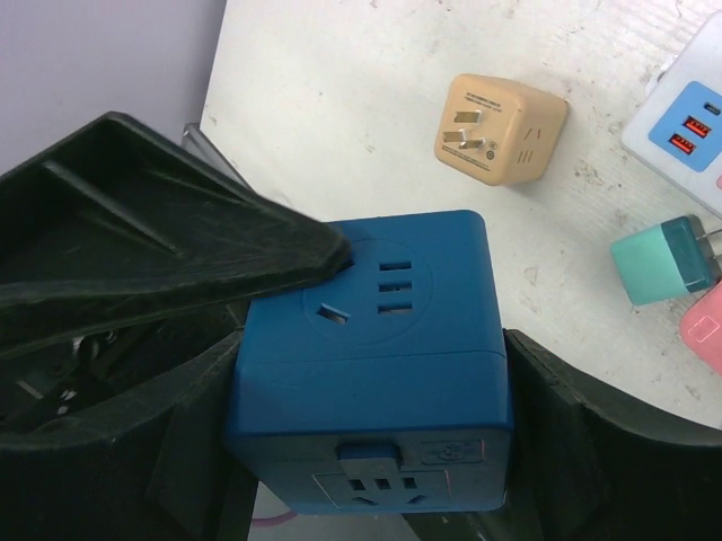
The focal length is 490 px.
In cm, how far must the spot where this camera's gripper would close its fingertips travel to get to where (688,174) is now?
19.8

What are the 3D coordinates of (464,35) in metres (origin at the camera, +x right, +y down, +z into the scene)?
(0.077, -0.174, 0.356)

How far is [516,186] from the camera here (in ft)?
1.129

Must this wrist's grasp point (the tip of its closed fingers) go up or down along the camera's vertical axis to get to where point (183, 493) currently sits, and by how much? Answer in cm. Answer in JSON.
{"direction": "down", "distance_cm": 1.8}

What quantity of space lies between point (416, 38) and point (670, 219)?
9.26 inches

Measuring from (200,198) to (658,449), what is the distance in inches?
4.69

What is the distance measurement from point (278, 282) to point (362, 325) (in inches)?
0.88

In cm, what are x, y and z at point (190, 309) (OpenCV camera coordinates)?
(-4.0, 0.9, 11.7)

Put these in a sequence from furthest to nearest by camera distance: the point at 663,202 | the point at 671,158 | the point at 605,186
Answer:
the point at 605,186, the point at 663,202, the point at 671,158

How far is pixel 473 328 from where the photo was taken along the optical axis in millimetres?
105

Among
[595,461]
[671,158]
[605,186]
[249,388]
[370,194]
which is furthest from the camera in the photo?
[370,194]

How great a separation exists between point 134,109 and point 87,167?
55.4cm

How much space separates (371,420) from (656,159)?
237mm

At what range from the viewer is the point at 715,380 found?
270mm

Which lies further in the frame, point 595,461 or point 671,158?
point 671,158

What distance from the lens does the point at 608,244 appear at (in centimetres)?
30.4

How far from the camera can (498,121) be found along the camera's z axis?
282 millimetres

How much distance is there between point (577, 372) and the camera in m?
0.097

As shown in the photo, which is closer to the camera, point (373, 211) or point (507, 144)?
point (507, 144)

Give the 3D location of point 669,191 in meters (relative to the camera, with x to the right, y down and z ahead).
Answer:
(0.181, -0.047, 0.274)

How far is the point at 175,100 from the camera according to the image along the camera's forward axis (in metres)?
0.646

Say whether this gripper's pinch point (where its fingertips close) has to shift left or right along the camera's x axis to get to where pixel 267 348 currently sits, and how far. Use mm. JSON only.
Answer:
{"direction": "left", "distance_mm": 28}

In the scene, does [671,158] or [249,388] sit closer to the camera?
[249,388]

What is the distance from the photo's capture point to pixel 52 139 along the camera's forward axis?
586 mm

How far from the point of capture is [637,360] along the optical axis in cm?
30.0

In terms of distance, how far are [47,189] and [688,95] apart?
27.6 cm

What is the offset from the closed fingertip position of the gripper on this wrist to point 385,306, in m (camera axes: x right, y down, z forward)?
(-0.001, -0.010, -0.036)
